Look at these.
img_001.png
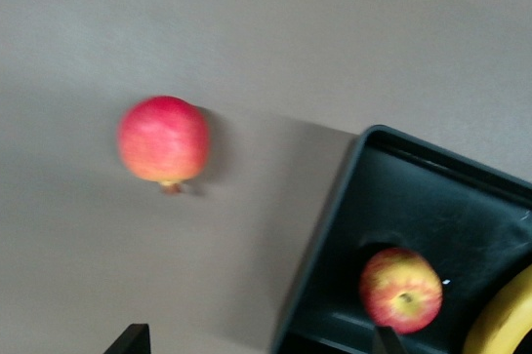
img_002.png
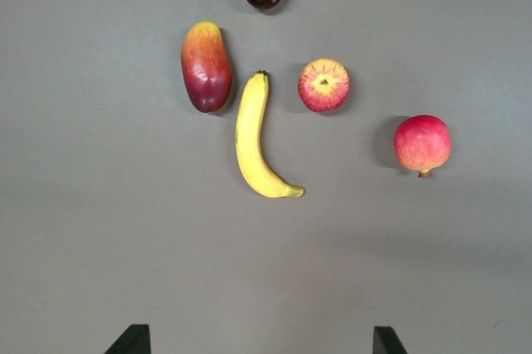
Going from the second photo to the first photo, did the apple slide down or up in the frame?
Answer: down
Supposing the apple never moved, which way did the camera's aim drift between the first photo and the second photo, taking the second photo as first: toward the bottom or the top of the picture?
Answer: the top
